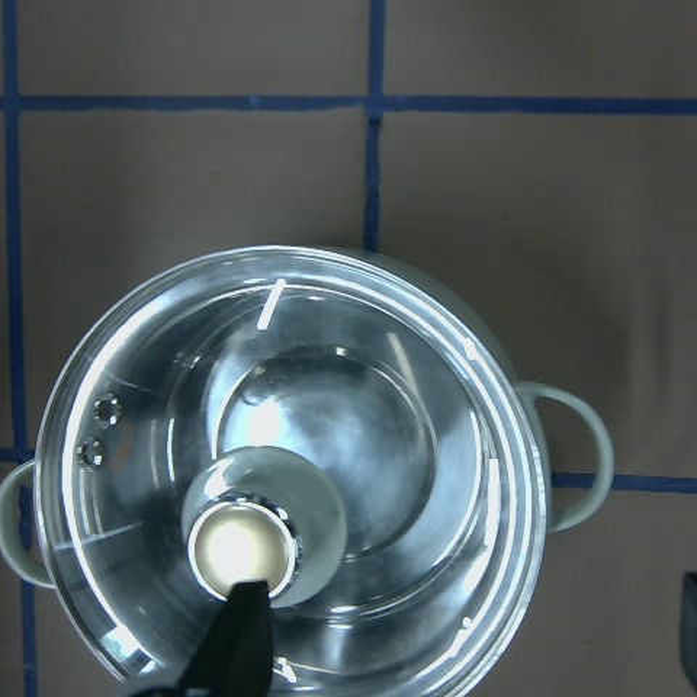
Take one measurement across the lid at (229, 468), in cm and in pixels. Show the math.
True size ≈ 24.1 cm
Edge pixels: (40, 462), (542, 479)
Size in pixels = √((542 − 40)² + (479 − 462)²) = 502 px
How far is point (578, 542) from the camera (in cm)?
44.5
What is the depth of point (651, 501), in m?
0.439
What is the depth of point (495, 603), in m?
0.315
